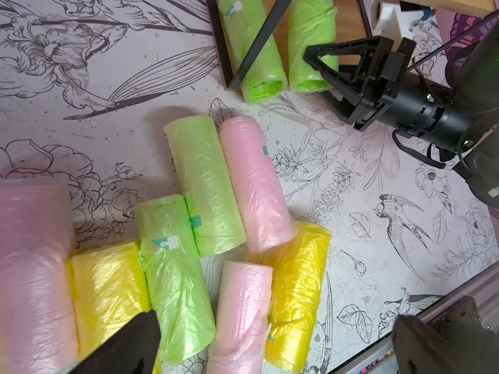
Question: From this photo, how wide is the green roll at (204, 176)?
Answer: 48 mm

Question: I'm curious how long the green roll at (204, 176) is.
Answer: 130 mm

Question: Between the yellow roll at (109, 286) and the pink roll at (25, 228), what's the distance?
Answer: 70 mm

